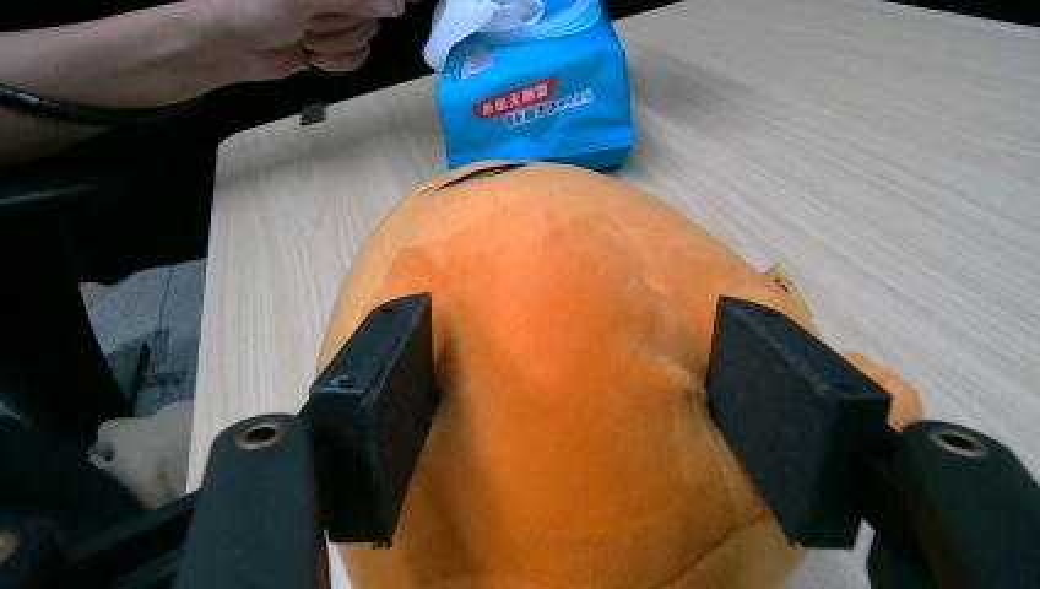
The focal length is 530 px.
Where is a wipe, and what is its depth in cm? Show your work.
Pixel: (533, 82)
Edges: (437, 84), (626, 84)
Size in pixels = 626 - 437 = 189 px
Physical size ≈ 10.5 cm
Depth = focal length × physical size / size in pixels = 530 × 10.5 / 189 = 29.4 cm
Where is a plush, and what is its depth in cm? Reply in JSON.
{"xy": [582, 489], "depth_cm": 8.3}
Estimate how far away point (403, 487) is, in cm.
7.9
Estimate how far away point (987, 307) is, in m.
0.204
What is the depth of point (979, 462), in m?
0.060
